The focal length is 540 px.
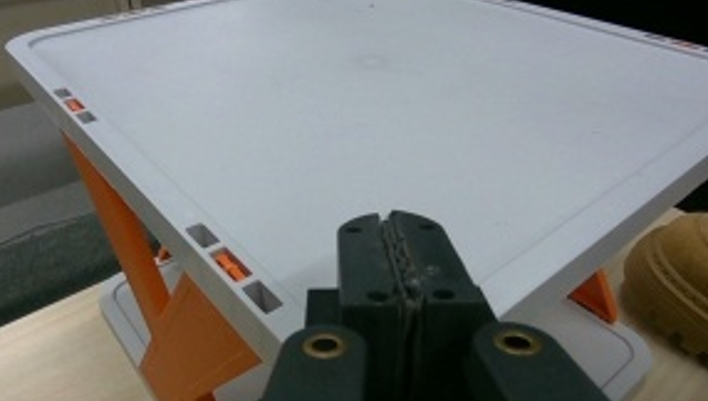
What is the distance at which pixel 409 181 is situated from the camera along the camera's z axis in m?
0.152

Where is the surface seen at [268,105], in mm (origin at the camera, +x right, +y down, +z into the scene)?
(-31, -34, 194)

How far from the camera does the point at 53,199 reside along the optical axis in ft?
5.021

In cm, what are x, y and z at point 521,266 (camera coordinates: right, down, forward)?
(3.3, 1.3, 10.6)

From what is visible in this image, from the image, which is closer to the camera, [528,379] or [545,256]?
[528,379]

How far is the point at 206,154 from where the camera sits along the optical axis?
163 millimetres

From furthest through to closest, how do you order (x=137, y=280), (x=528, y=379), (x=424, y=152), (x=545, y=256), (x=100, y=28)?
1. (x=100, y=28)
2. (x=137, y=280)
3. (x=424, y=152)
4. (x=545, y=256)
5. (x=528, y=379)

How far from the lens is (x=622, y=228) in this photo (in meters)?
0.136

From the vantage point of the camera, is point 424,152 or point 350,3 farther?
point 350,3

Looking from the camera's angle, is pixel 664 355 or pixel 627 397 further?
pixel 664 355

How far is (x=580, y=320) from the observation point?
324 mm

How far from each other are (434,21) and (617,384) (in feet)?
0.710

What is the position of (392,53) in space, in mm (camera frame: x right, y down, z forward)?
(17, -65, 241)

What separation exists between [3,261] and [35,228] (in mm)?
132

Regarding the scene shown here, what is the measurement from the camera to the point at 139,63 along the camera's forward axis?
0.227 m

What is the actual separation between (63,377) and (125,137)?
19.5cm

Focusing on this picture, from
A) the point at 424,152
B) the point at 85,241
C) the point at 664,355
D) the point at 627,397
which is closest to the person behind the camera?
the point at 424,152

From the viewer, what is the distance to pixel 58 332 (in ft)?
1.055

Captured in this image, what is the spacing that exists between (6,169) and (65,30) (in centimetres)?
169.7

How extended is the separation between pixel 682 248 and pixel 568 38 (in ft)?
0.500

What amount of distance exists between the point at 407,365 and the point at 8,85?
1.492 metres

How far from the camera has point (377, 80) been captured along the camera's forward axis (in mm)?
214

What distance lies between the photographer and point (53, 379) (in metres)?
0.292
